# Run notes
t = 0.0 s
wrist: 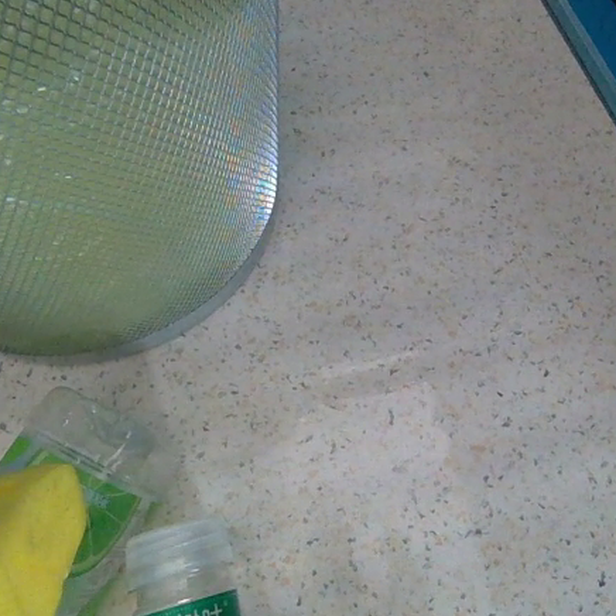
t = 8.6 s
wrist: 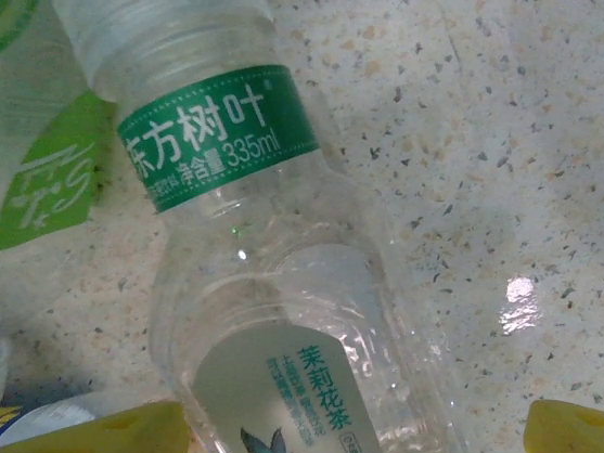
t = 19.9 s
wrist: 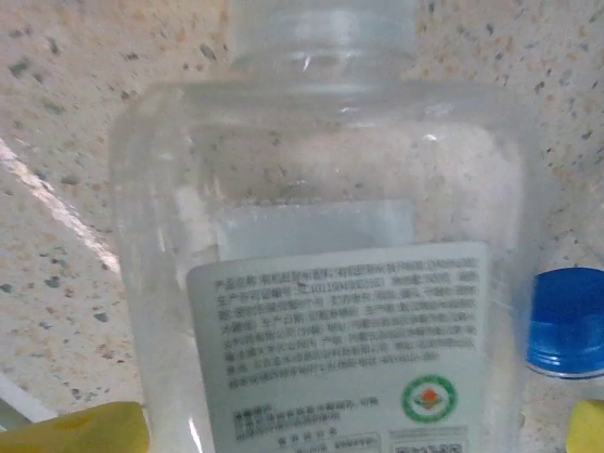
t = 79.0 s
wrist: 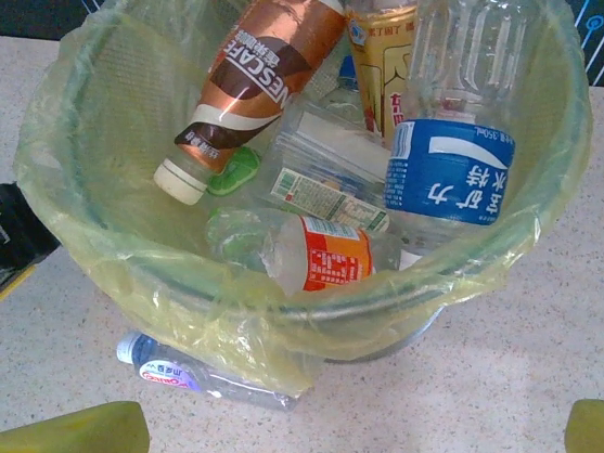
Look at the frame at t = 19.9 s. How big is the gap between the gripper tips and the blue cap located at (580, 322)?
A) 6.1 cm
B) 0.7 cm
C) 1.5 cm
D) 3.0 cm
A) 6.1 cm
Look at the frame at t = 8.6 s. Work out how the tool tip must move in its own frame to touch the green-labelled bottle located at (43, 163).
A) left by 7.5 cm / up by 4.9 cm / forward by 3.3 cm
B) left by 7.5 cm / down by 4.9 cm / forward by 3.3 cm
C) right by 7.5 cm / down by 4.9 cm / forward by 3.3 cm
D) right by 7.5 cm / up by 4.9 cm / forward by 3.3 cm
A) left by 7.5 cm / up by 4.9 cm / forward by 3.3 cm
